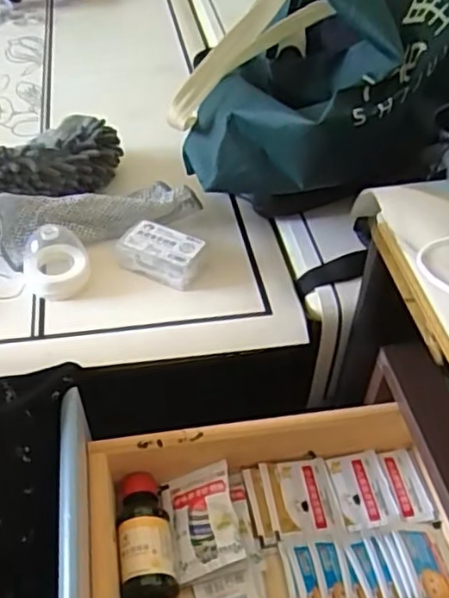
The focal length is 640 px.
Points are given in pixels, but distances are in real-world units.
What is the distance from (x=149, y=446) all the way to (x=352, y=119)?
303 millimetres

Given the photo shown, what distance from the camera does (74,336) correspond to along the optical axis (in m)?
0.531

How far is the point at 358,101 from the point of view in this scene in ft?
1.743

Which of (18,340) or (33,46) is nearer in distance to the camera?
(18,340)

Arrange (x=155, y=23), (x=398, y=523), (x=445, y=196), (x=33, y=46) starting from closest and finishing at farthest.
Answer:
(x=445, y=196) < (x=398, y=523) < (x=33, y=46) < (x=155, y=23)

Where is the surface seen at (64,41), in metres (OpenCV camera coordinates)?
(-0.244, -0.389, 0.962)

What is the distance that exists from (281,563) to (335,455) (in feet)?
0.339

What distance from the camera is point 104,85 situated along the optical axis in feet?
2.816

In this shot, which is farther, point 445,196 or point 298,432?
point 298,432

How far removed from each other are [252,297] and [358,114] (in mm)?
171

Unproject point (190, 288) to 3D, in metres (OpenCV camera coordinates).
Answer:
(-0.032, -0.009, 0.582)

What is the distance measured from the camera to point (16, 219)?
1.925 ft

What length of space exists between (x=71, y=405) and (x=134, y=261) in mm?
156

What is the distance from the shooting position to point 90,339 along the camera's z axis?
20.94 inches

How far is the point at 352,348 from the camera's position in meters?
0.537

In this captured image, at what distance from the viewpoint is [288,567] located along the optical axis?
1.637 ft

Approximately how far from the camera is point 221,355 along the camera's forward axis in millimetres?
547

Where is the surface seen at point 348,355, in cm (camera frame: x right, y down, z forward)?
(10.2, 4.8, 54.4)

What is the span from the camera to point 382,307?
502 millimetres

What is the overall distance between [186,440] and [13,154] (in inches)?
12.91

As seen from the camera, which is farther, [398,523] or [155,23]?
[155,23]

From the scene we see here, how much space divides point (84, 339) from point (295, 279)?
202 millimetres

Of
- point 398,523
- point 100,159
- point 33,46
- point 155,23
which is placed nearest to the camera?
point 398,523
